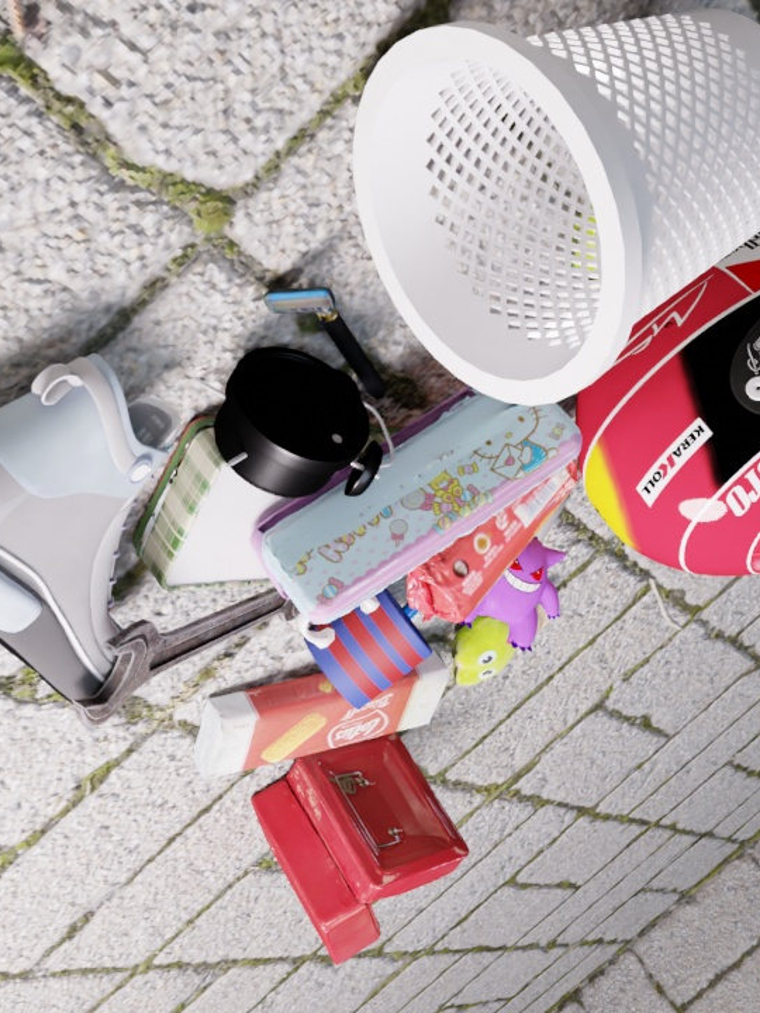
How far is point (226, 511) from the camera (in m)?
0.85
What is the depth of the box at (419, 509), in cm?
84.0
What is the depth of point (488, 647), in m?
1.20
